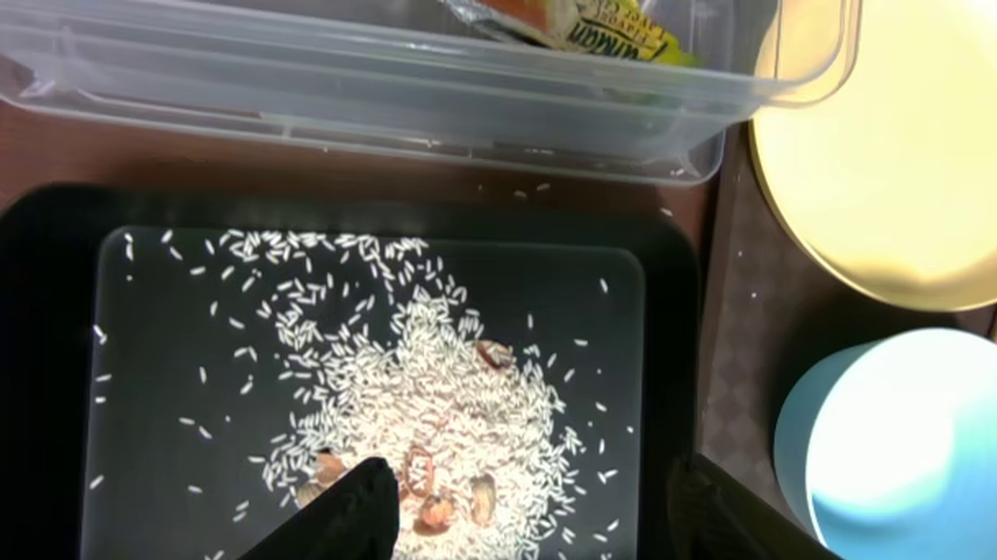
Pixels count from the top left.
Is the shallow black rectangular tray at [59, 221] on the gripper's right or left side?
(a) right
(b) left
b

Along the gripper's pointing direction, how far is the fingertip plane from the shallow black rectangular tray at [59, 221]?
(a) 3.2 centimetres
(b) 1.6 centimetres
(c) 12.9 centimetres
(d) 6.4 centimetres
c

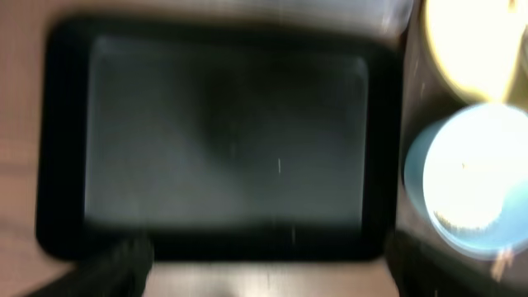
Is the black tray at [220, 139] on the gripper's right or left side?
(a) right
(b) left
b

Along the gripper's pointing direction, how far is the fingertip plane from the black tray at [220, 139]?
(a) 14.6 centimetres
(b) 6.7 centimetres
a

